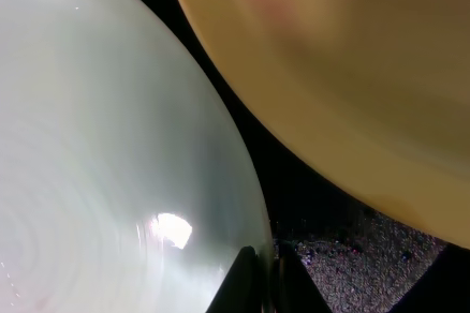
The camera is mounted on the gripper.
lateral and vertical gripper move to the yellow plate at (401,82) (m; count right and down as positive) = [+0.036, -0.049]
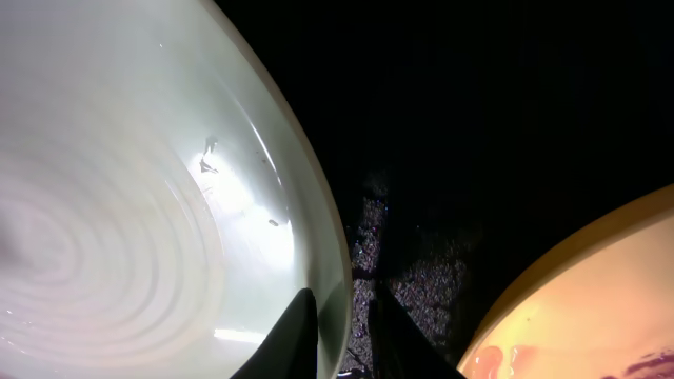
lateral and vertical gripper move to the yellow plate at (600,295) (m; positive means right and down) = [+0.072, -0.007]
